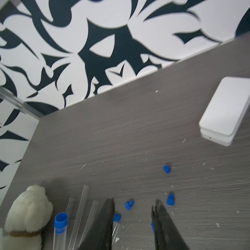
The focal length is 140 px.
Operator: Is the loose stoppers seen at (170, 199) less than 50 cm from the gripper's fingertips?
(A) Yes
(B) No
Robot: A
